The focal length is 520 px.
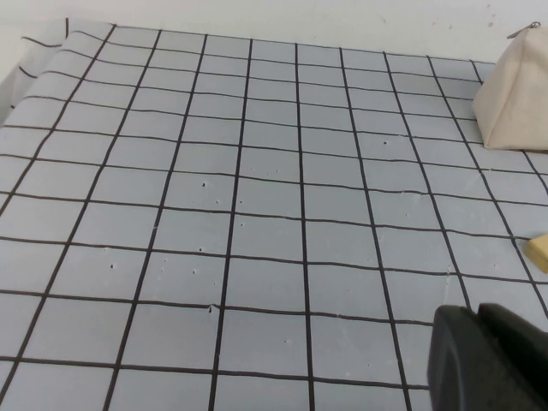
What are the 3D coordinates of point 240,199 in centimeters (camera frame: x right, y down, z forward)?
(-2.2, -0.9, 36.9)

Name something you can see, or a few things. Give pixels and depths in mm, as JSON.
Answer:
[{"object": "pencil case", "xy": [513, 94], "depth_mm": 422}, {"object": "eraser", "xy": [539, 251], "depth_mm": 348}]

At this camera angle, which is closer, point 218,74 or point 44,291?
point 44,291

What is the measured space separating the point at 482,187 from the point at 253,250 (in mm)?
197

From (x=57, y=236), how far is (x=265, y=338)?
0.484 feet

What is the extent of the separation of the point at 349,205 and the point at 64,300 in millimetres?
200

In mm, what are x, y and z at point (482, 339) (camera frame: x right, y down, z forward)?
(38, 23, 94)

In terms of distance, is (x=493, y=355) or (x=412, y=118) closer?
(x=493, y=355)

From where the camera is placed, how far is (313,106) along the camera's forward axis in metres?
0.480

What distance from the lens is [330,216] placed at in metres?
0.365

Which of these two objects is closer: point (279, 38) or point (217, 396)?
point (217, 396)

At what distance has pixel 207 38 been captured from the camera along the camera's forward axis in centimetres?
56.9

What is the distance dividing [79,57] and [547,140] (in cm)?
43.2

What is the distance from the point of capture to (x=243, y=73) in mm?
515

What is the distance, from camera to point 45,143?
398mm

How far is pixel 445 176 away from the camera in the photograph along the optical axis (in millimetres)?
414

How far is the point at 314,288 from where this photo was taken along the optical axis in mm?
314

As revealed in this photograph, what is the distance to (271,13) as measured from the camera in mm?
561
